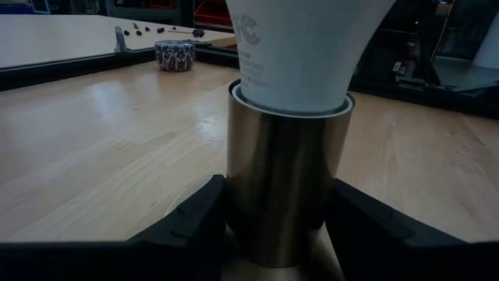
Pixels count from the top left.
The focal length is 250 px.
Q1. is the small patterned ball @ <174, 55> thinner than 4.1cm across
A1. No.

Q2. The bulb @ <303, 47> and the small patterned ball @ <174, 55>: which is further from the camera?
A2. The small patterned ball.

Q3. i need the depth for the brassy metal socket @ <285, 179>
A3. 3.1in.

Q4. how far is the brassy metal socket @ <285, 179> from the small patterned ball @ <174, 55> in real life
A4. 13.7in.

